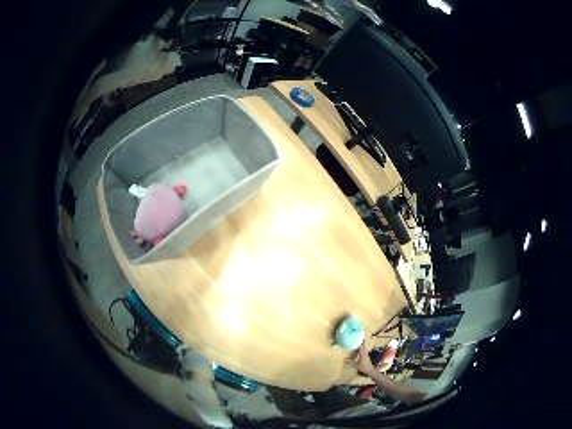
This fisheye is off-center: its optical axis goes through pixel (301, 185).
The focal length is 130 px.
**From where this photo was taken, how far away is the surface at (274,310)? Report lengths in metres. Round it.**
~0.30 m

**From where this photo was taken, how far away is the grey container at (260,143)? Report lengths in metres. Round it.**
~0.30 m

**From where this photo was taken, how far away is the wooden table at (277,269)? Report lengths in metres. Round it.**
~0.35 m

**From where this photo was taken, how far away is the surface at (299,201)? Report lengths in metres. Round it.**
~0.44 m

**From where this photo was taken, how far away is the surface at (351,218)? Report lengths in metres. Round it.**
~0.53 m

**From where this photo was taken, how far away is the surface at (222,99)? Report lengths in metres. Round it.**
~0.25 m

